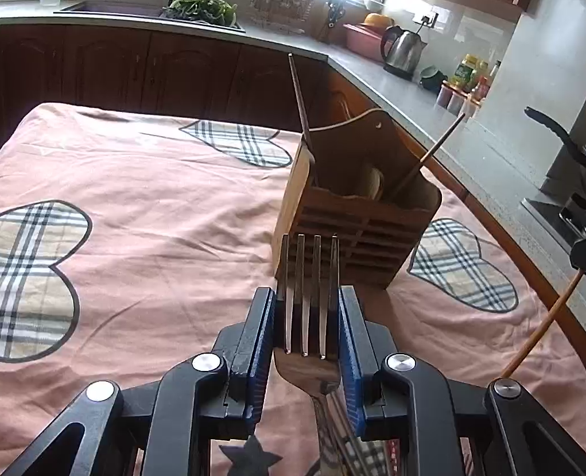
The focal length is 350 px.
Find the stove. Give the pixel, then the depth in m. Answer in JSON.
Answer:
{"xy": [549, 220], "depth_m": 0.598}

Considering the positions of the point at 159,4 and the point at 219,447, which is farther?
the point at 159,4

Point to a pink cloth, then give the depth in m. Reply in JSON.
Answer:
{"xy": [135, 289], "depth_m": 0.305}

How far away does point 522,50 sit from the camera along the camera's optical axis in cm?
80.1

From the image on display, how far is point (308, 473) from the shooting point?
0.744ft

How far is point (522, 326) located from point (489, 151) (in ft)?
2.18

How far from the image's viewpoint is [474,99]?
1132 mm

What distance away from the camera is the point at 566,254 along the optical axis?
0.53 m

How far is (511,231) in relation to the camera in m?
0.57

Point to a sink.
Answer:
(117, 8)

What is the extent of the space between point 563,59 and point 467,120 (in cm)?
45.7

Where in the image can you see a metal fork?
[307,374]

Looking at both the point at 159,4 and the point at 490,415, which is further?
the point at 159,4

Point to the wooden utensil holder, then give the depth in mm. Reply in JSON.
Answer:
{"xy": [353, 226], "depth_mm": 348}

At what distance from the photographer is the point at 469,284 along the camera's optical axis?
0.46m

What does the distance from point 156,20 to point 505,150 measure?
1.31 m

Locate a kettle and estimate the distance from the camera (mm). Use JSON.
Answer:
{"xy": [402, 51], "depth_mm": 1388}

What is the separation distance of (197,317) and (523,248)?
559 millimetres

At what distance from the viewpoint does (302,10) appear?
148.4 centimetres

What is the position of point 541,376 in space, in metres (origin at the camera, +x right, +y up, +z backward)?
(0.305, -0.181, -0.336)

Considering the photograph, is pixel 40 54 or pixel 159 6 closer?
pixel 40 54

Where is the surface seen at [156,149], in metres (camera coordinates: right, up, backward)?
(-0.208, 0.131, -0.498)

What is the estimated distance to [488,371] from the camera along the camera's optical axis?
1.114ft
